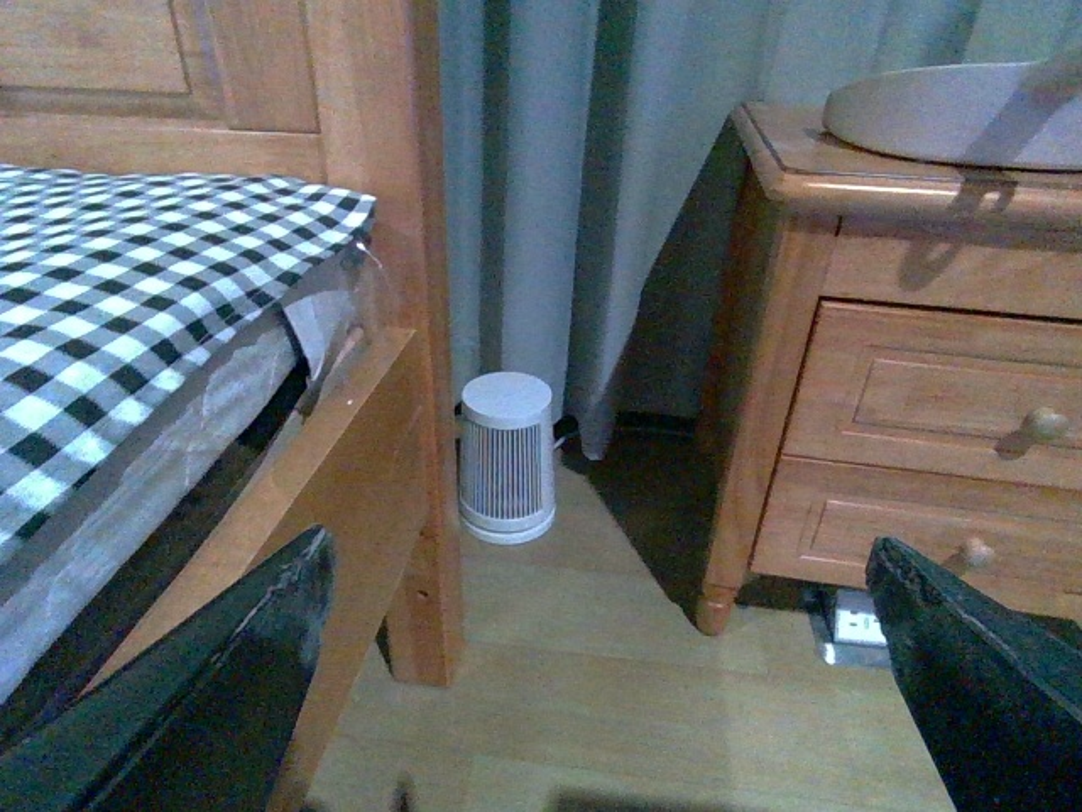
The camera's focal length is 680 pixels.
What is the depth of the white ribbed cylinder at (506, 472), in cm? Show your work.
Actual size ≈ 22.5 cm
Endpoints: (506, 373), (506, 543)
Apparent size = 543 - 373 = 170 px
Depth = focal length × actual size / apparent size = 680 × 22.5 / 170 = 90.0 cm
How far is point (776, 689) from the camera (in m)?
0.710
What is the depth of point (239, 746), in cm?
7.8
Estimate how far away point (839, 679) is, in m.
0.718
